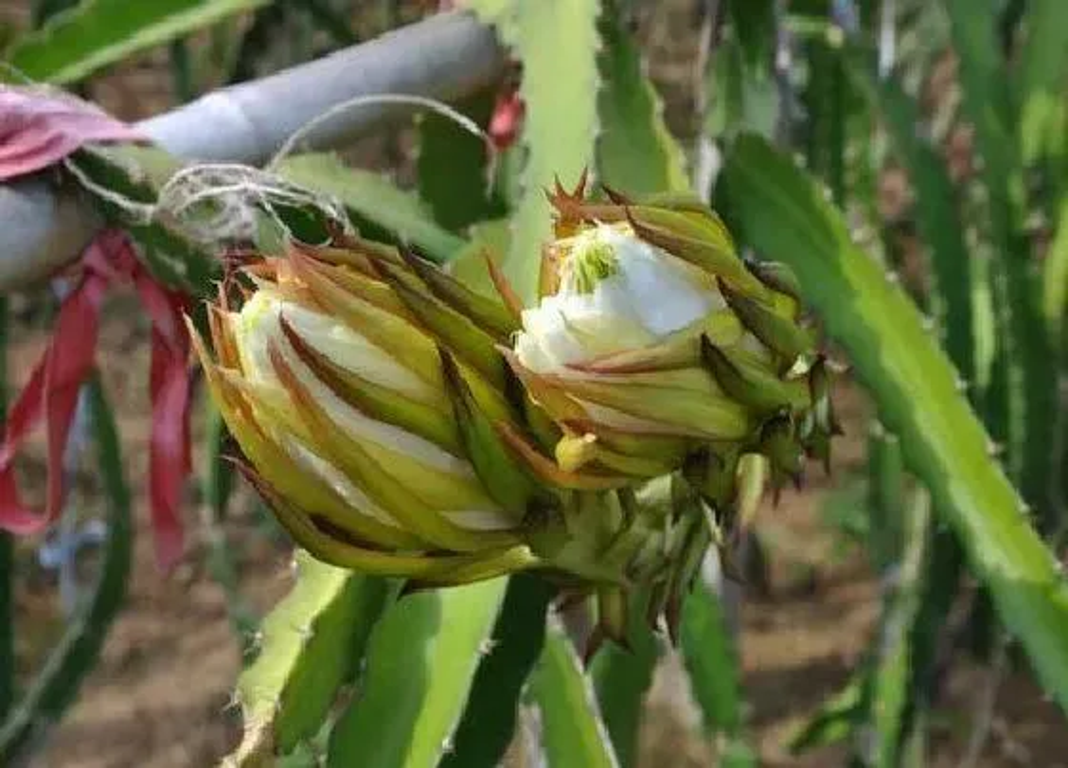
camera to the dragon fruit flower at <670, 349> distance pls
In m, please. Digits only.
0.767

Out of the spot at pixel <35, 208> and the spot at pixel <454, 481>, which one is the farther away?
spot at pixel <35, 208>

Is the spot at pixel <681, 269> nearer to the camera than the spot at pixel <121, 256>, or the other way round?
spot at pixel <681, 269>

